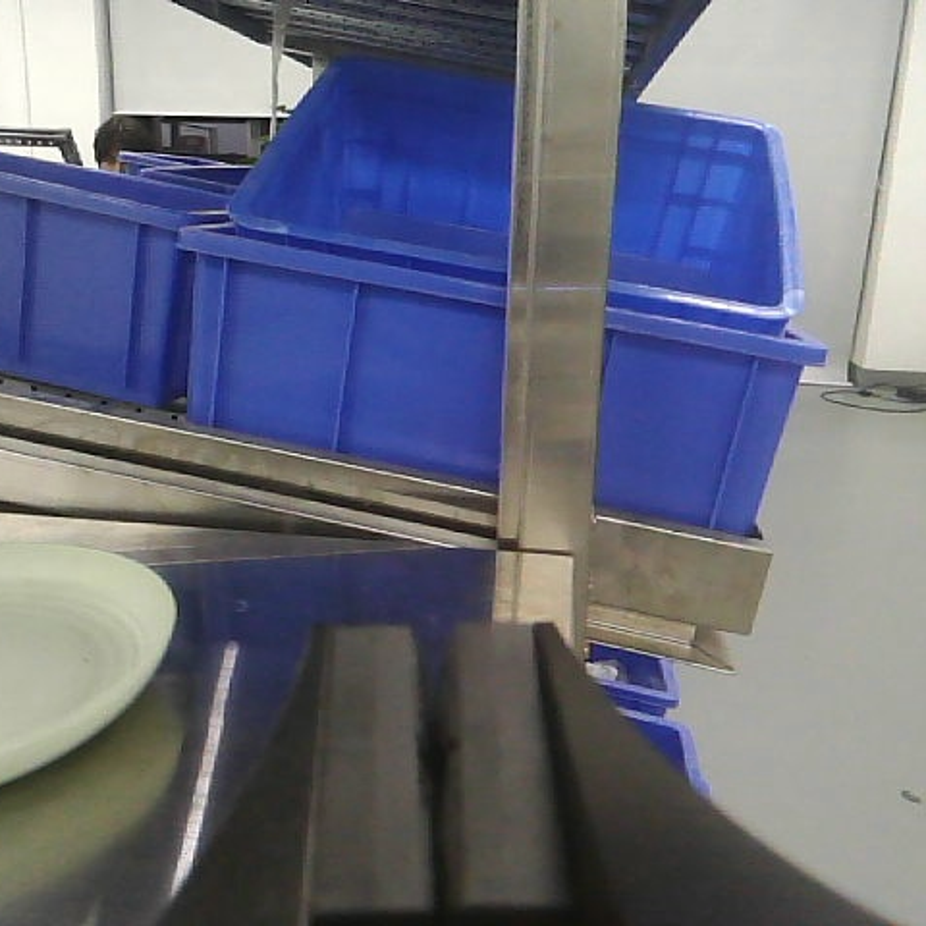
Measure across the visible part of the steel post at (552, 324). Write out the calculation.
Real size ≈ 6.1 cm
Opposite edges: (506, 323), (605, 327)
Size in the image = √((605 - 506)² + (327 - 323)²) = 99 px
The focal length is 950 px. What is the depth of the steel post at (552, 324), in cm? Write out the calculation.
Distance = focal length × real size / size in the image = 950 × 6.1 / 99 = 58.5 cm
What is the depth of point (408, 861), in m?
0.080
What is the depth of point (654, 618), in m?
0.707
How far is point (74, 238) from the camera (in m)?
0.800
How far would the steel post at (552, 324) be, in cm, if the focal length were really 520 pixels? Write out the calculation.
Distance = focal length × real size / size in the image = 520 × 6.1 / 99 = 32.0 cm
